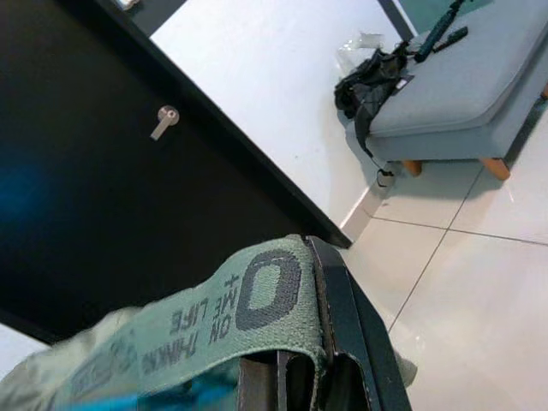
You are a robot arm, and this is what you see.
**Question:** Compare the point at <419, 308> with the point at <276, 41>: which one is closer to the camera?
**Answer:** the point at <419, 308>

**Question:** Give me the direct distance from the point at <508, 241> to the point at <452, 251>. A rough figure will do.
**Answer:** 14 cm

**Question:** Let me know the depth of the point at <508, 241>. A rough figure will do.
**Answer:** 93 cm

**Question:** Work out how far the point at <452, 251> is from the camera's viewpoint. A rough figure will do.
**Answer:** 102 cm

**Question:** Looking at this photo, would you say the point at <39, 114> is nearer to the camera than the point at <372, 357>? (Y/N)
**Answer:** N

